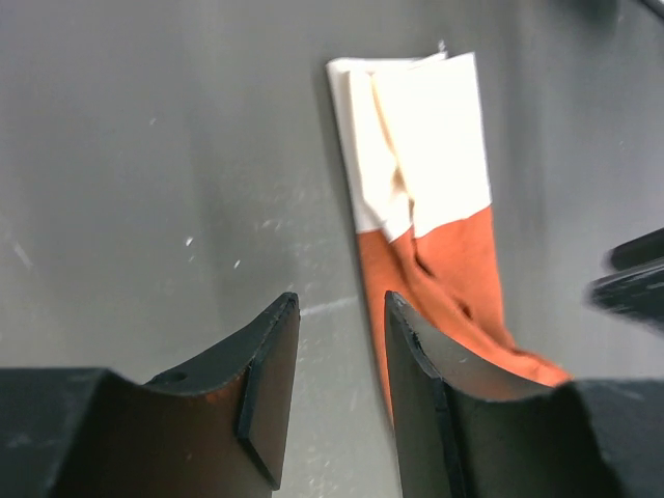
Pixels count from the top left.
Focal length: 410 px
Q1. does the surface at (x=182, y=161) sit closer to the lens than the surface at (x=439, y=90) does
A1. yes

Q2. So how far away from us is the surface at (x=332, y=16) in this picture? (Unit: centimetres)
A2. 17.4cm

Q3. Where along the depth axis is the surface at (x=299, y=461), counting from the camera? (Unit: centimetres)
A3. 19.4cm

